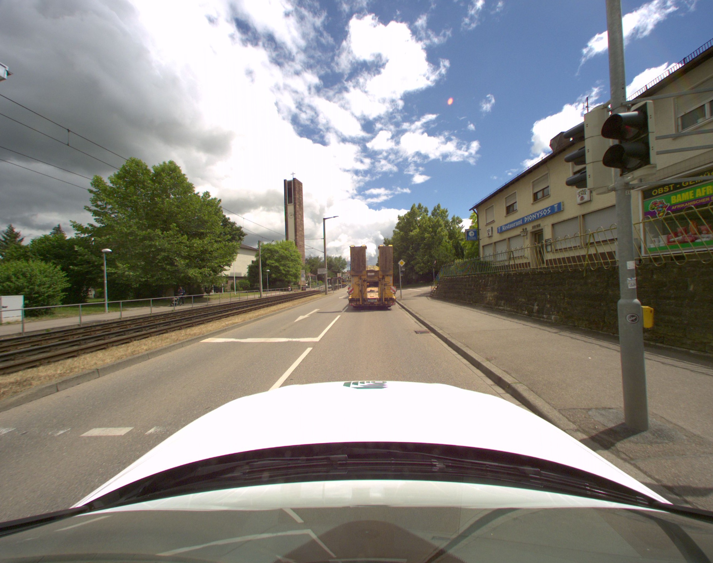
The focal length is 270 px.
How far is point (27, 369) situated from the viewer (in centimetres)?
563

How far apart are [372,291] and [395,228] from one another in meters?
44.8

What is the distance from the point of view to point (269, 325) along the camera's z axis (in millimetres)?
9724

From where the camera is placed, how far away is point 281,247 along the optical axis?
197 feet

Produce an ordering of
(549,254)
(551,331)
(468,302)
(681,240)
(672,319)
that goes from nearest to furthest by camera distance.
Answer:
(672,319) → (551,331) → (681,240) → (468,302) → (549,254)

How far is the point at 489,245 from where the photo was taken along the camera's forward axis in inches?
896

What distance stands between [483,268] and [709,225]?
11.4m

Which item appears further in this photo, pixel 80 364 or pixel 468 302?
pixel 468 302

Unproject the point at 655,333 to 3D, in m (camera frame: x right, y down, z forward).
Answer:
(5.53, 0.99, 5.01)

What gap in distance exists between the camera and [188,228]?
2677 centimetres

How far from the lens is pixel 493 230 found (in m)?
21.7

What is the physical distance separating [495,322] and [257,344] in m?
6.94

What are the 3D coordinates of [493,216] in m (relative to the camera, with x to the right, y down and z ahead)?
(10.77, -5.14, 21.78)

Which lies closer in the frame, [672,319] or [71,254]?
[672,319]

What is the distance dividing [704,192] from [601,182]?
9910 mm

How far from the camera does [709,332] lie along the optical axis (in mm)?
4244

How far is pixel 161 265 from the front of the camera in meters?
24.9

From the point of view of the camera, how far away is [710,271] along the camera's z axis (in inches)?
171

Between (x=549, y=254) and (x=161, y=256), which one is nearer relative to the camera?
(x=549, y=254)

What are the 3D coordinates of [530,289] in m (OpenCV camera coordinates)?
(5.62, 0.32, 8.86)

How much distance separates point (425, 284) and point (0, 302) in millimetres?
42444

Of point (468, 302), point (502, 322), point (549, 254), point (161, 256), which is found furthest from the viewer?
point (161, 256)

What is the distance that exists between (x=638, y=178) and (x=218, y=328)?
10254 millimetres
